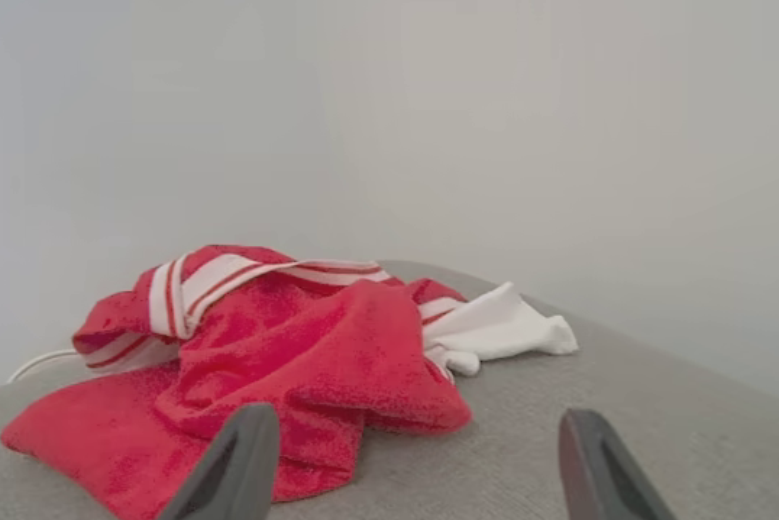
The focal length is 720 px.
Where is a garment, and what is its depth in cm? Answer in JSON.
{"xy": [264, 362], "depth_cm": 33.7}
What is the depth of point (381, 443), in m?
0.35
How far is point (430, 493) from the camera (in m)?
0.31
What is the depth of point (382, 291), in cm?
36.0
